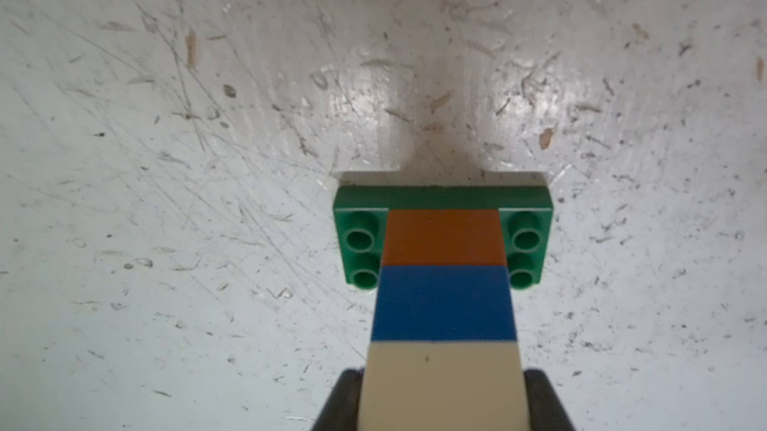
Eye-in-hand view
How far is the blue brick from the end effector fingertips, in centimetres? Return JSON. -> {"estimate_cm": 2.0}
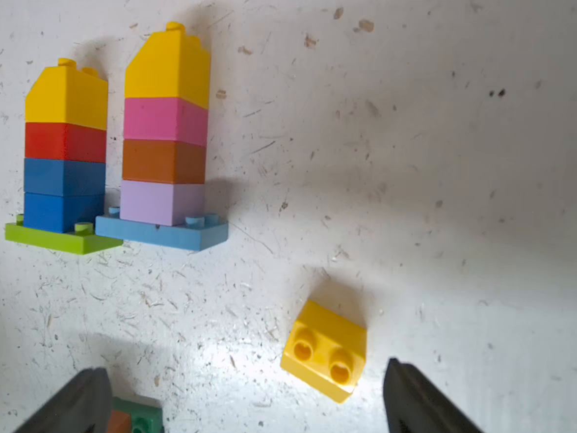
How far is the yellow brick @ 327,345 from the end effector fingertips, in centimetres? Return JSON. -> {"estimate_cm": 6.1}
